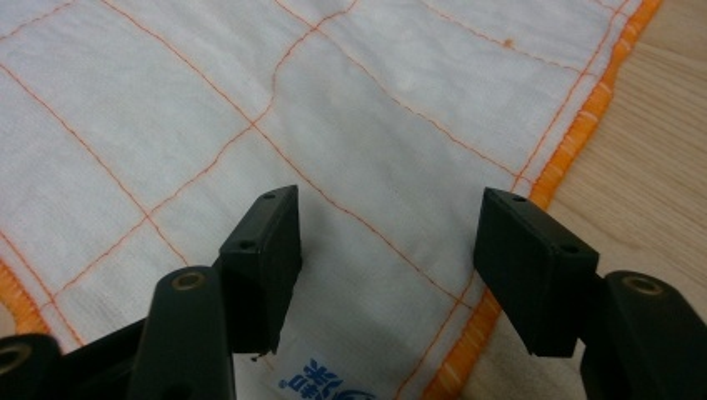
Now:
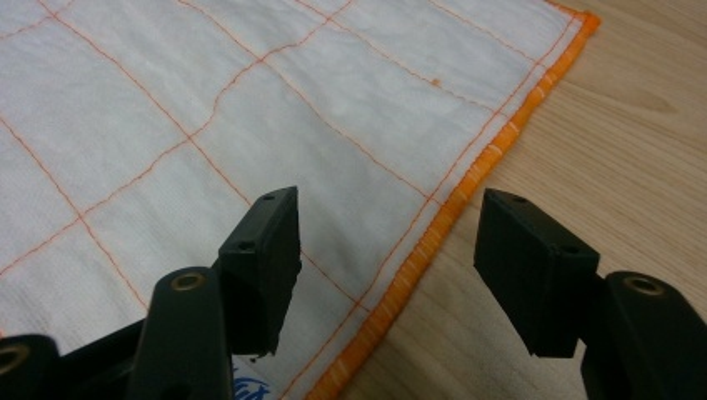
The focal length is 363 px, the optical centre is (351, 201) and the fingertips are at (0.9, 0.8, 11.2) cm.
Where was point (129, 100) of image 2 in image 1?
[183, 84]
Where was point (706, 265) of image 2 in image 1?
out of view
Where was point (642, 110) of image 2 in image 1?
out of view
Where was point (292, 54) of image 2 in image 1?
[345, 21]
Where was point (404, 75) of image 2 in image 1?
[471, 38]
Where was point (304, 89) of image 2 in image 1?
[365, 61]
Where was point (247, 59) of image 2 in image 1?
[300, 27]
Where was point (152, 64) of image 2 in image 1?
[201, 40]
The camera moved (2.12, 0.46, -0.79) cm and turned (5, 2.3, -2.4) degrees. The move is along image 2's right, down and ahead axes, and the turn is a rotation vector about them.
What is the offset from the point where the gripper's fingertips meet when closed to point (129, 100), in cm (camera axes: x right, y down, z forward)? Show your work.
In image 1: (183, 84)
Lens distortion: small
With the camera's turn undone = (183, 84) rotated by (-5, -2.3, 2.4) degrees = (174, 109)
Shift in x = 174 - 129 = 45 px
Pixels from centre = 174 - 351 = -177 px
Depth = (focal length × move right - pixels from centre × move ahead) / shift = (363 × 2.12 - (-177) × (-0.79)) / 45 = (769.56 - 139.83) / 45 = 629.73 / 45 = 14.0 cm
Right of the camera = (x - centre x) × depth / focal length = (129 - 351) × 14.0 / 363 = -8.6 cm
Down from the camera = (y - centre y) × depth / focal length = (100 - 201) × 14.0 / 363 = -3.9 cm
Offset = (right, down, depth) - fingertips = (-8.6, -3.9, 14.0) - (0.9, 0.8, 11.2) = (-9.5, -4.7, 2.8) cm
Is that point where the fingertips would close? no
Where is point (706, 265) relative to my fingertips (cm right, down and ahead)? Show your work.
In image 1: out of view, so can't triangulate
Depth by eye ≈ 12.5 cm
Right of the camera = (x - centre x) × depth / focal length = (706 - 351) × 12.5 / 363 = 12.2 cm
Down from the camera = (y - centre y) × depth / focal length = (265 - 201) × 12.5 / 363 = 2.2 cm
Offset = (right, down, depth) - fingertips = (12.2, 2.2, 12.5) - (0.9, 0.8, 11.2) = (11.3, 1.4, 1.3) cm
Is that point where the fingertips would close? no
